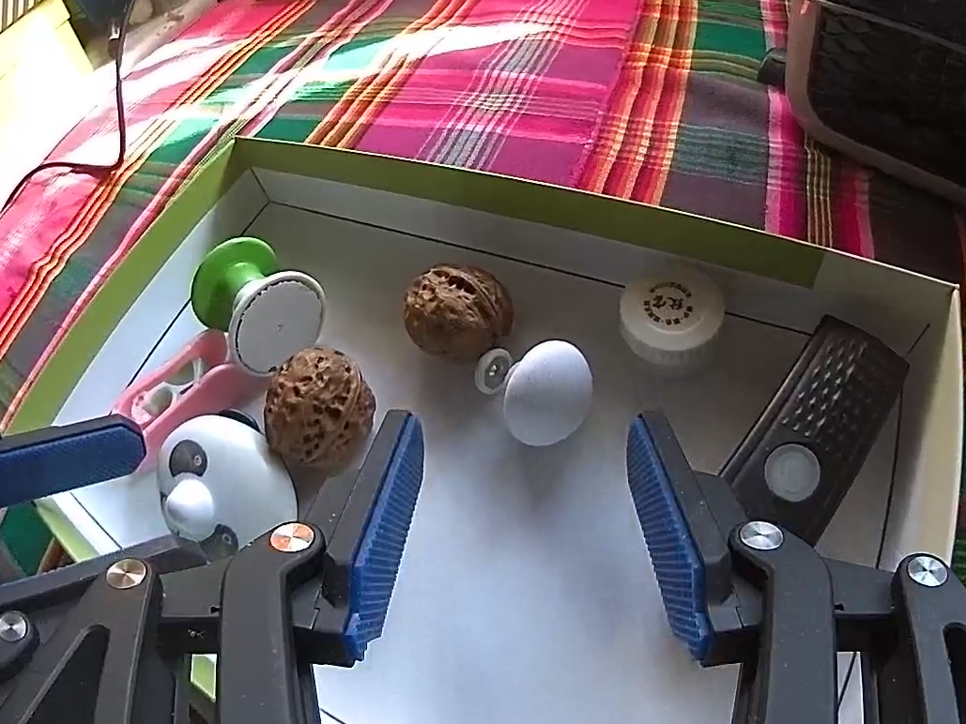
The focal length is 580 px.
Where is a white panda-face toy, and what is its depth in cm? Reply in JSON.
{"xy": [224, 483], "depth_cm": 12.3}
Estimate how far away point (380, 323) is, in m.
0.17
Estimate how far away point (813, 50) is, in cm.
16.5
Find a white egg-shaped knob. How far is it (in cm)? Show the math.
Position in the image: (548, 391)
Edges: (500, 393), (592, 393)
Size in the image = 592 - 500 = 92 px
Physical size ≈ 2.2 cm
Depth = focal length × physical size / size in the image = 580 × 2.2 / 92 = 13.9 cm
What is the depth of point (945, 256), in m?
0.16
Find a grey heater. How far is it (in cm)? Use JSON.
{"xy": [957, 28], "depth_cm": 12.5}
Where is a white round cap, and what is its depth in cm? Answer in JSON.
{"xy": [670, 314], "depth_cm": 14.0}
